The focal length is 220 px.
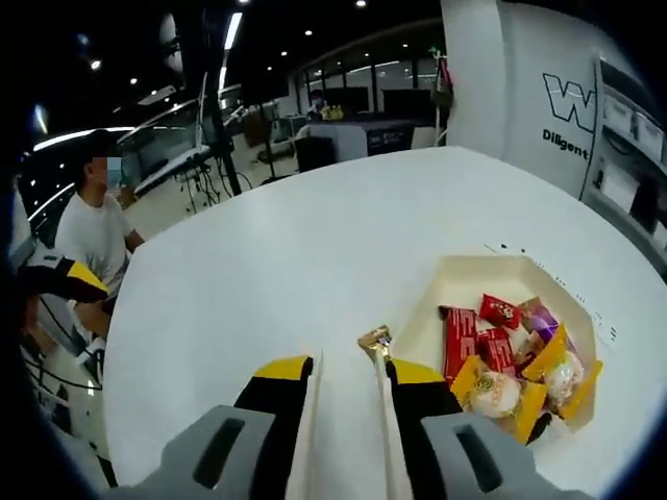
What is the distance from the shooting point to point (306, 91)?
3.984 m

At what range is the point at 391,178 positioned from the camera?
0.464m

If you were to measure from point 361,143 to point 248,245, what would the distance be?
194.0 centimetres

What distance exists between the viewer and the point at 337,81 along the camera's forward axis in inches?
142.07

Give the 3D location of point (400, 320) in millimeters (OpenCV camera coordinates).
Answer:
(50, 54, 193)

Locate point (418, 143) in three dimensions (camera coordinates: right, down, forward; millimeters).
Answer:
(762, -1250, 2011)

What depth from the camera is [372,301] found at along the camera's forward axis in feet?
0.696

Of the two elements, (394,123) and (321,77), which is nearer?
(394,123)

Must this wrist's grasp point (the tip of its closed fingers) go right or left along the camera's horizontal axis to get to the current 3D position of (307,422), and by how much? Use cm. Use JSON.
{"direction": "left", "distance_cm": 2.4}

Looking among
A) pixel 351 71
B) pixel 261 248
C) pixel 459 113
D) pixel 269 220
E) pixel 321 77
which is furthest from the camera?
pixel 321 77

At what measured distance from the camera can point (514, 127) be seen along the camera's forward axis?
56.23 inches

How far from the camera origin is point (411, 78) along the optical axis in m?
2.510

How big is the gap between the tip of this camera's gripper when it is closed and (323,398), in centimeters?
5.8

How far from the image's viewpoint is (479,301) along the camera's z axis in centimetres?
19.0

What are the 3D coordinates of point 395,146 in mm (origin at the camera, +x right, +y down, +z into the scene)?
(493, -1157, 1970)

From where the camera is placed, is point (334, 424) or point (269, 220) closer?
point (334, 424)

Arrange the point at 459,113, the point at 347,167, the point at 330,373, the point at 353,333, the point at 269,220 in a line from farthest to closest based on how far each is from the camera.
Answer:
the point at 459,113 → the point at 347,167 → the point at 269,220 → the point at 353,333 → the point at 330,373

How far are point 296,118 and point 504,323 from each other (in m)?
5.049

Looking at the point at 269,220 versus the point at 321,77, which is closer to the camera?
the point at 269,220

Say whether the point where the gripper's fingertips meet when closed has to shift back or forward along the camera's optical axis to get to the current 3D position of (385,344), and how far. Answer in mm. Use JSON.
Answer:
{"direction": "forward", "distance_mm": 41}

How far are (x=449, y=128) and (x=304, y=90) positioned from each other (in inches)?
153.75

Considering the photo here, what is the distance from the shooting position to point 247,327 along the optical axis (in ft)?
0.643

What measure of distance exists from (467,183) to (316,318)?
1.491ft

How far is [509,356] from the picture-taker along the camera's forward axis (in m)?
0.127

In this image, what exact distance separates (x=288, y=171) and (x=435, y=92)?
2326mm

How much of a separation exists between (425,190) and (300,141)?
2.437 m

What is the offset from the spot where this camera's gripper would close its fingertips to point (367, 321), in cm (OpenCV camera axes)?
(0.8, 0.0, 6.8)
